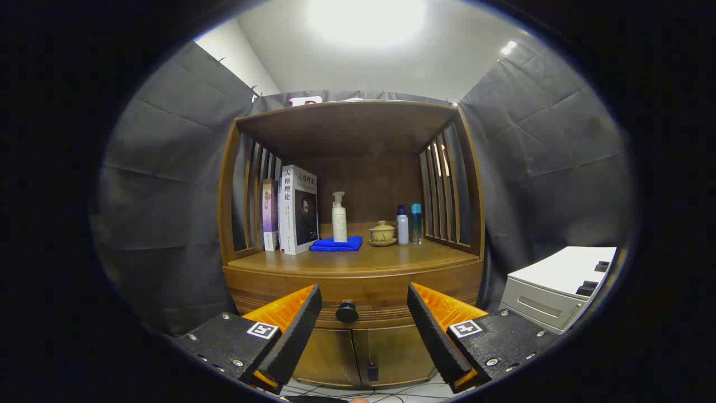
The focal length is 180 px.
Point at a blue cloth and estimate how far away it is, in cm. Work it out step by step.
Position in the image: (324, 245)
Opposite edges: (310, 247), (361, 242)
Size in pixels = √((361 − 310)² + (247 − 242)²) = 51 px
True size ≈ 15.0 cm
Distance from the camera = focal length × true size ÷ size in pixels = 180 × 15.0 ÷ 51 = 52.9 cm
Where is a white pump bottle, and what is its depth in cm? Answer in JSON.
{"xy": [339, 210], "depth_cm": 56.2}
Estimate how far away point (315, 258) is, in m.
0.411
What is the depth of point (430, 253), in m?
0.402
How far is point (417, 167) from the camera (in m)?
0.693
